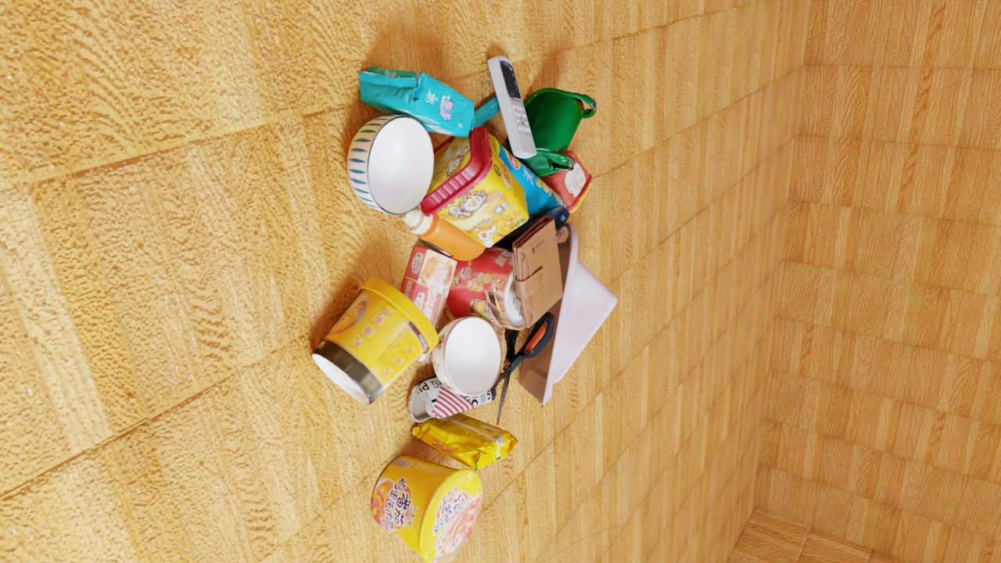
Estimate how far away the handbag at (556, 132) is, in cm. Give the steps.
Edges: (550, 88), (550, 175)
Real size ≈ 13.5 cm
Size in the image = 175 - 88 = 87 px
Focal length ≈ 720 px
Depth = focal length · real size / size in the image = 720 · 13.5 / 87 = 111.7 cm
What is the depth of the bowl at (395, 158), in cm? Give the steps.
Edges: (390, 115), (390, 214)
Real size ≈ 11.9 cm
Size in the image = 214 - 115 = 99 px
Depth = focal length · real size / size in the image = 720 · 11.9 / 99 = 86.5 cm
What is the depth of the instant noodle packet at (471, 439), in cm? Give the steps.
Edges: (412, 429), (517, 443)
Real size ≈ 15.8 cm
Size in the image = √((517 - 412)² + (443 - 429)²) = 106 px
Depth = focal length · real size / size in the image = 720 · 15.8 / 106 = 107.3 cm
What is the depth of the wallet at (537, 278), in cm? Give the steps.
Edges: (549, 216), (526, 327)
Real size ≈ 16.3 cm
Size in the image = √((549 - 526)² + (327 - 216)²) = 113 px
Depth = focal length · real size / size in the image = 720 · 16.3 / 113 = 103.9 cm
